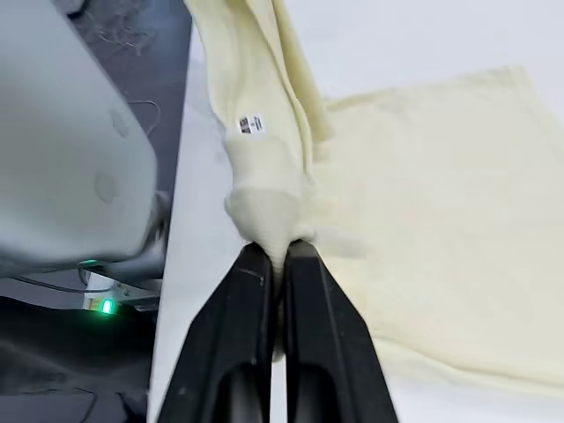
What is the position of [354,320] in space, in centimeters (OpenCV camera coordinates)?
(1.7, 2.2, 6.1)

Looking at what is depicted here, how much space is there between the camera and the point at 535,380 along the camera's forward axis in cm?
17.7

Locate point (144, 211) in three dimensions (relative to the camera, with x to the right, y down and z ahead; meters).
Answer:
(-0.129, -0.013, 0.253)

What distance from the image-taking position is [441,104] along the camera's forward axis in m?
0.30

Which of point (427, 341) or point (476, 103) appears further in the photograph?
point (476, 103)

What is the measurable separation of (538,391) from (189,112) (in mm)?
434

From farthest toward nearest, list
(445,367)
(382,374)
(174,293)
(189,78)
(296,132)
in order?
(189,78) → (174,293) → (445,367) → (296,132) → (382,374)

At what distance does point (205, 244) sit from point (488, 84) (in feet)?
1.17

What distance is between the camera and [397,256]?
23.0 centimetres

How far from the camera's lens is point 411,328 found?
20.3cm

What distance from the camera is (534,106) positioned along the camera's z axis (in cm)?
27.6

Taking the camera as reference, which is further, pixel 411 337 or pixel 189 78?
pixel 189 78

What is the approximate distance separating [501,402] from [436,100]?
29.0 cm

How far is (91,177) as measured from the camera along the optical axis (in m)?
0.20

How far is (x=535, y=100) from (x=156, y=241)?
427mm

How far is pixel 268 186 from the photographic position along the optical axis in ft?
0.31

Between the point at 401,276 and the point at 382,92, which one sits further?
the point at 382,92

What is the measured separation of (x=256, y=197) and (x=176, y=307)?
0.20m

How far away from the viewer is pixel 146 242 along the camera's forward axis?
266 mm

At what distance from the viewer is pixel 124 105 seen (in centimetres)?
25.2

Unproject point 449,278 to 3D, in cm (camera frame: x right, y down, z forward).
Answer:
(13.5, 4.2, 21.5)

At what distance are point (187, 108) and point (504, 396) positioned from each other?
0.43m

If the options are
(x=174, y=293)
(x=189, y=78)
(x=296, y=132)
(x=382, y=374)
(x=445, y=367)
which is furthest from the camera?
(x=189, y=78)
